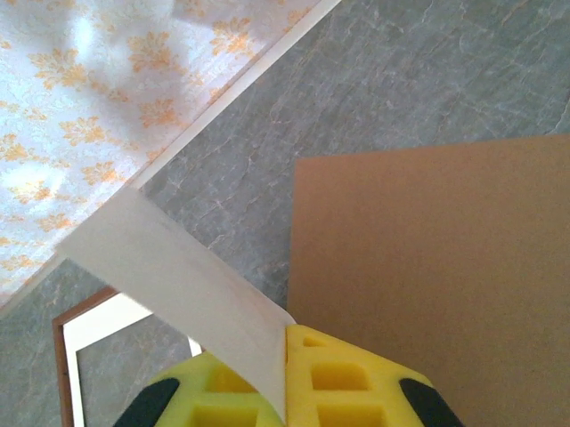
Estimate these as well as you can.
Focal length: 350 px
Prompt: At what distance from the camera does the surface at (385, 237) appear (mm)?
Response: 322 mm

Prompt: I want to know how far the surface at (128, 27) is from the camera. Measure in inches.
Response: 14.0 in

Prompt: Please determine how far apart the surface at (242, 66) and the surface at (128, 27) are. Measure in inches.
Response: 5.7 in

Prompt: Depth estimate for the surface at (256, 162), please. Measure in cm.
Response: 41.5 cm

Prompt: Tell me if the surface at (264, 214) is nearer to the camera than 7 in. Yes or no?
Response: No

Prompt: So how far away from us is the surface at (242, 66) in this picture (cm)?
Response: 45.5 cm

